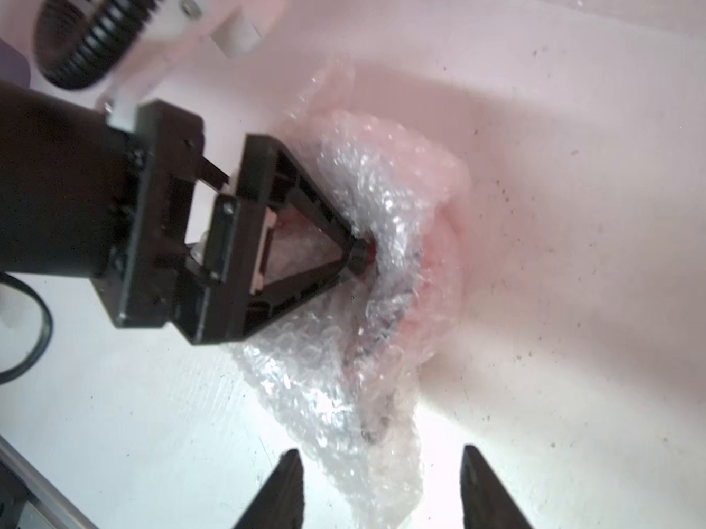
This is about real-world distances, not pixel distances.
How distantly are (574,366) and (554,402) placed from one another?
2.1cm

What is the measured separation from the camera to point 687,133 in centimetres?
17.3

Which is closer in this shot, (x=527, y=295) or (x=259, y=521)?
(x=259, y=521)

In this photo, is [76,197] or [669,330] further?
[669,330]

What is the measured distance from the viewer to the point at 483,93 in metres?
0.216

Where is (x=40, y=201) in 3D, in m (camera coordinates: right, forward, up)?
(-0.095, 0.119, 0.018)

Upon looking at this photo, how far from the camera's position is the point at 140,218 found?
0.116 metres

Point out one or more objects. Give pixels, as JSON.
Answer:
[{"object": "red mug", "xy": [435, 249]}]

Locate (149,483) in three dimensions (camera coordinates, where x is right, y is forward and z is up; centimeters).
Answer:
(-14.7, 27.5, -15.0)

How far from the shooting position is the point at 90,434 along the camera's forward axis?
30.3 cm

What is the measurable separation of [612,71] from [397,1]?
147mm

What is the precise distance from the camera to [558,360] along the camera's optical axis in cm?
18.4

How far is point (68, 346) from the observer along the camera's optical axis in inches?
12.76

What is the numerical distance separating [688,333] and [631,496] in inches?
3.22

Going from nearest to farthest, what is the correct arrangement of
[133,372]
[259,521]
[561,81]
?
1. [259,521]
2. [561,81]
3. [133,372]

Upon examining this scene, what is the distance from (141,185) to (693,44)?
10.76 inches

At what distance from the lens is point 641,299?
0.567 feet

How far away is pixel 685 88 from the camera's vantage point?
17.6 centimetres
